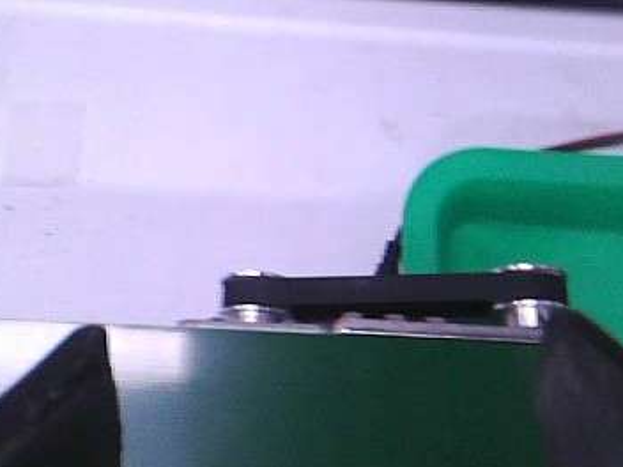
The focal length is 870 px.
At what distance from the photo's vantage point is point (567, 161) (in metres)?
0.36

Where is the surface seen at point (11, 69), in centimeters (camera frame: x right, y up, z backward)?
(-13.2, 7.2, -38.0)

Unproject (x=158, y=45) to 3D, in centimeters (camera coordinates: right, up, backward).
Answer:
(-7.0, 8.6, -39.4)

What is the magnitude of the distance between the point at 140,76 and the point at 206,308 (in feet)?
0.37

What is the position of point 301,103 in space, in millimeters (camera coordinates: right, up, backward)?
(-4, 59, -391)

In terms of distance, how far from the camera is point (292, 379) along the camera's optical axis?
0.27 metres

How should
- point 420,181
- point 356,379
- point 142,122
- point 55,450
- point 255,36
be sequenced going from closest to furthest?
1. point 55,450
2. point 356,379
3. point 420,181
4. point 142,122
5. point 255,36

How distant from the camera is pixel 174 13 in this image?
1.319 feet

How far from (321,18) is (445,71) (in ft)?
0.21

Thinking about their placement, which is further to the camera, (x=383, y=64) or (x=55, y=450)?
(x=383, y=64)

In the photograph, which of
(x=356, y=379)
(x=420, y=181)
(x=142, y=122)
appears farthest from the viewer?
(x=142, y=122)

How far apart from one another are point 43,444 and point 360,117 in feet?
1.03

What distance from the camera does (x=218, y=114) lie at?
38.4 cm

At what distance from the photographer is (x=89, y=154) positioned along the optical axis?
0.37m

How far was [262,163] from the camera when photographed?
37.7cm

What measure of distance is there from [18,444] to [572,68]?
0.38 metres

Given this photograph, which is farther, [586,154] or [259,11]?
[259,11]

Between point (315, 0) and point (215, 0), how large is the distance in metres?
0.05

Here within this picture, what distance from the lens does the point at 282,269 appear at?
0.36m

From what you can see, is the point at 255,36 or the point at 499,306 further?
the point at 255,36

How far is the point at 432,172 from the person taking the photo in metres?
0.35

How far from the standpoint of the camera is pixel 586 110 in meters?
0.40

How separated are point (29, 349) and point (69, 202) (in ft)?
0.39
